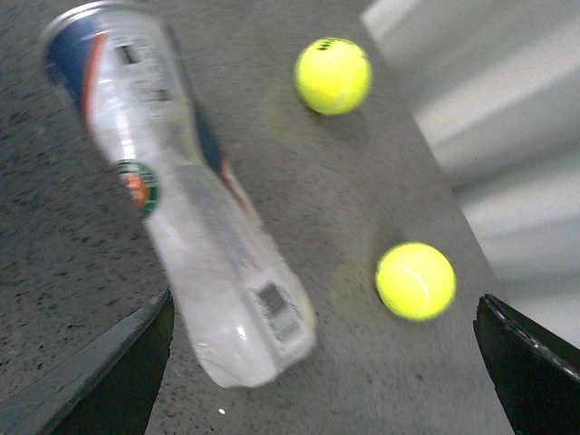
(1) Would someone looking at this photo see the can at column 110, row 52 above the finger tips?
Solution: Yes.
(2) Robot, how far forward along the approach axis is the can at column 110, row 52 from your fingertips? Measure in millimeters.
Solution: Approx. 113 mm.
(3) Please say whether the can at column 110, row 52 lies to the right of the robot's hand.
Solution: No.
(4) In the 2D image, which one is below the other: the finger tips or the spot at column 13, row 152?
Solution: The finger tips.
